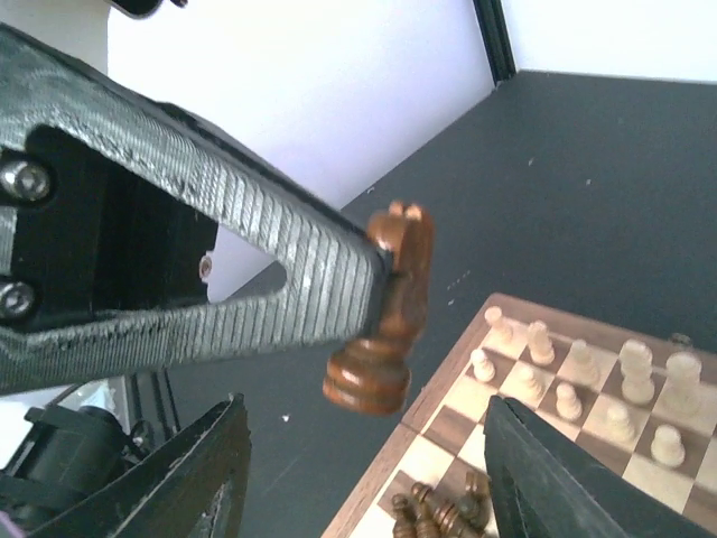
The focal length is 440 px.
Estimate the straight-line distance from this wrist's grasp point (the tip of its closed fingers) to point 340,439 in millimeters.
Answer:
316

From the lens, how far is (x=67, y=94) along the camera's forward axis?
0.072 meters

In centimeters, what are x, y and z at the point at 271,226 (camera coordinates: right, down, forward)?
(-1.4, -0.7, 7.4)

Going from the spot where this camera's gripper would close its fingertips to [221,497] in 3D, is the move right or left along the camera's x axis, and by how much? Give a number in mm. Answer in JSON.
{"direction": "left", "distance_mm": 28}

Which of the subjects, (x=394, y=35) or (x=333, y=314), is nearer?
(x=333, y=314)

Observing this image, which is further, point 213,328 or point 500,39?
point 500,39

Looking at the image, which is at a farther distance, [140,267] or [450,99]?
[450,99]

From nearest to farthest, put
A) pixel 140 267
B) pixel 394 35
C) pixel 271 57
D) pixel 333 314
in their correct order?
pixel 333 314
pixel 140 267
pixel 271 57
pixel 394 35

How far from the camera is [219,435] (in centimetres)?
7.6

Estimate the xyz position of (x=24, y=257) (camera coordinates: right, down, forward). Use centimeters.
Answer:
(-5.9, -0.2, 7.7)

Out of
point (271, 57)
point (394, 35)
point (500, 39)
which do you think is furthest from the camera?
point (500, 39)

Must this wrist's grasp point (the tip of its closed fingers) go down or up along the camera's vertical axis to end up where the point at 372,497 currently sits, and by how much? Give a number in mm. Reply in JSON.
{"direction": "down", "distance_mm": 131}

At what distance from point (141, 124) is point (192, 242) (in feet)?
0.153

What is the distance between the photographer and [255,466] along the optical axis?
409 mm

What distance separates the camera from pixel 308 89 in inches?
25.33

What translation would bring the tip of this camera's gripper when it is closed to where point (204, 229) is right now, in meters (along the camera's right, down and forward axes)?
(-0.043, -0.044, 0.023)

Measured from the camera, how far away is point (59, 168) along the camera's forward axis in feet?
0.256

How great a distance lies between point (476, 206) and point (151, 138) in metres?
0.494

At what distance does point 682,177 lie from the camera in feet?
1.384

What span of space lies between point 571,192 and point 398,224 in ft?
1.523

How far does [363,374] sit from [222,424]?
0.027 meters

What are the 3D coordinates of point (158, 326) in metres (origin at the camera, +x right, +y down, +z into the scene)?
(-0.034, 0.010, 0.076)

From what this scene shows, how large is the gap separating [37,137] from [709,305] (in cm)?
41.3

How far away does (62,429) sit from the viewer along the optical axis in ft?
1.108

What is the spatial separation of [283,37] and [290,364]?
440 millimetres

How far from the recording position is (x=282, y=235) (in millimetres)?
74

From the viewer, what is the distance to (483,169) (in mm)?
576
